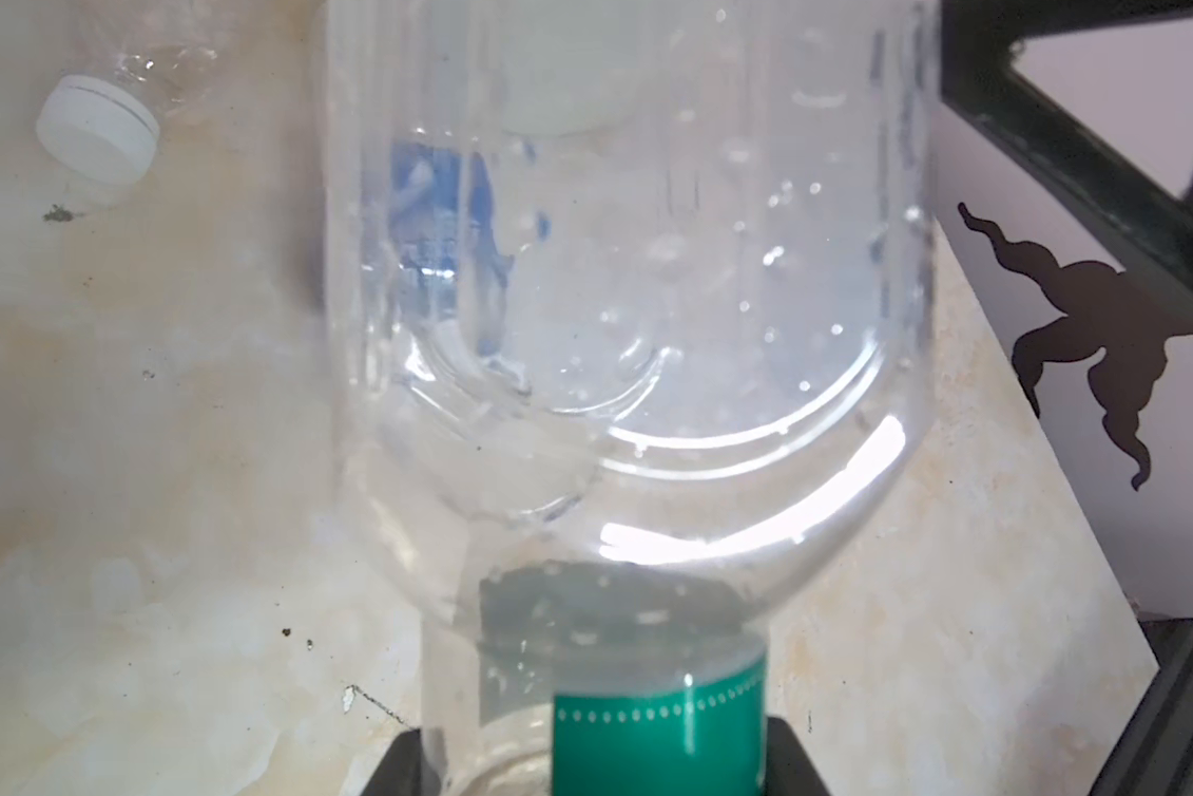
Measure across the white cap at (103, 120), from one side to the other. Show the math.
True size: about 3.1 cm
Opposite edges: (80, 173), (118, 87)
Size in pixels = sqrt((118 - 80)^2 + (173 - 87)^2) = 94 px
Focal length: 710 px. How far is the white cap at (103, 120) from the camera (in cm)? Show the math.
Distance from the camera = focal length * true size / size in pixels = 710 * 3.1 / 94 = 23.4 cm
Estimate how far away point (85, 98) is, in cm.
22.5
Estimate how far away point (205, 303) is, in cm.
25.4
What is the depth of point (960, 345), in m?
0.525
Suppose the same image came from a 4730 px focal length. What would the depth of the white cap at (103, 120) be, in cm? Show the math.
Distance from the camera = focal length * true size / size in pixels = 4730 * 3.1 / 94 = 156.0 cm
